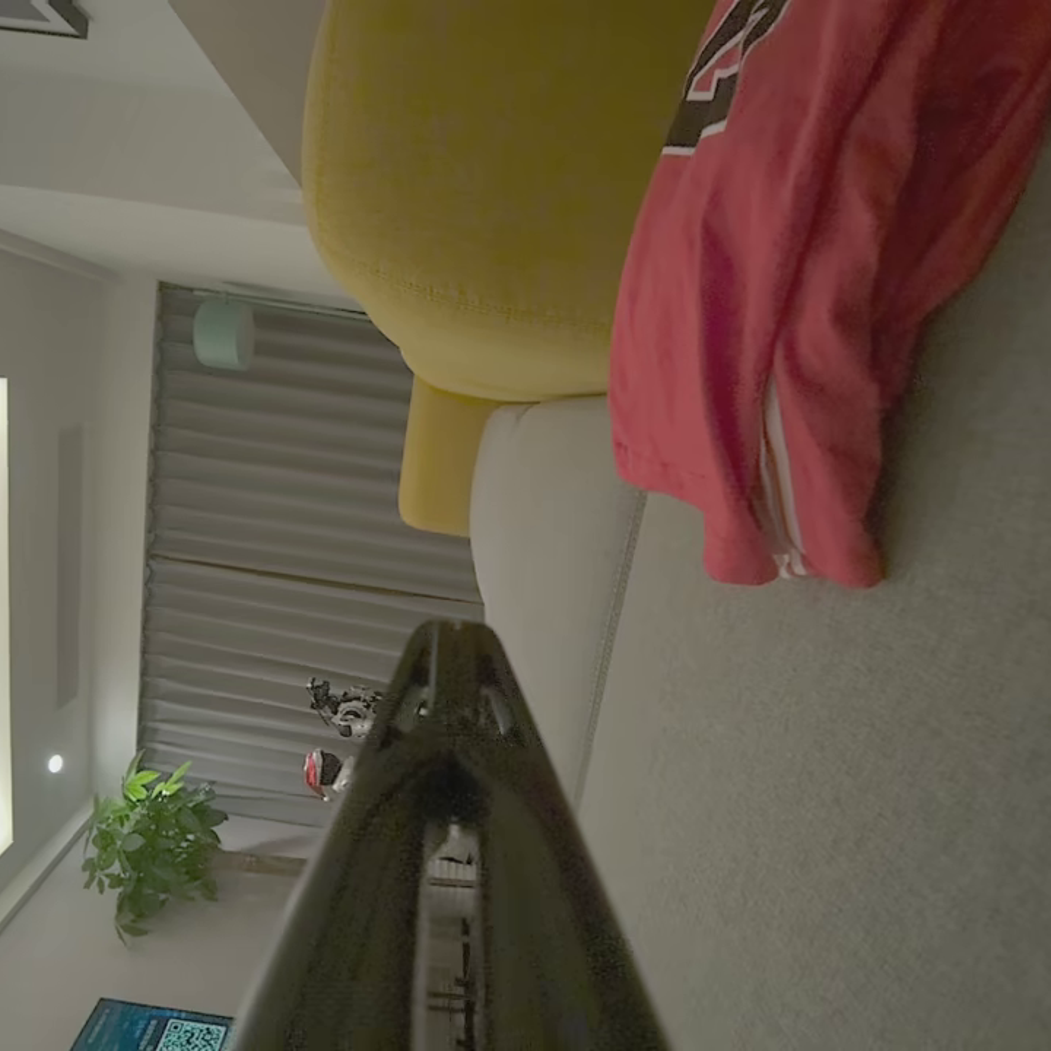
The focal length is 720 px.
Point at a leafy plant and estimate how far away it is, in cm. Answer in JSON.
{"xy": [151, 826], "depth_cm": 341.1}
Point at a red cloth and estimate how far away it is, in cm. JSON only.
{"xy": [864, 111], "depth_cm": 17.1}
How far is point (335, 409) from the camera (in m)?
3.754
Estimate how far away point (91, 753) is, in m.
4.160
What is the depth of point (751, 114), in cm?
19.5
